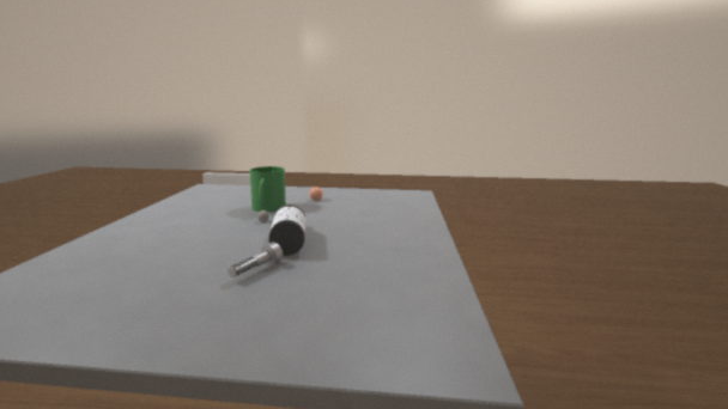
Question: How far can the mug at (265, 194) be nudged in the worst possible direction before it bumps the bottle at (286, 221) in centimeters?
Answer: approx. 10.4 cm

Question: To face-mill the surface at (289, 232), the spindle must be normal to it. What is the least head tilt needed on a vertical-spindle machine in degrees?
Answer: approx. 90°

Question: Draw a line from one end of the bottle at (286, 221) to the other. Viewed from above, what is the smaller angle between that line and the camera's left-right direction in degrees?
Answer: approx. 83°

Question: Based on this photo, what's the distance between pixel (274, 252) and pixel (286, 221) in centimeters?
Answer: approx. 6.8 cm

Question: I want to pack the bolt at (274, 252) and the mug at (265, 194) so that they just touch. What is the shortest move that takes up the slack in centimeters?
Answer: approx. 28.1 cm

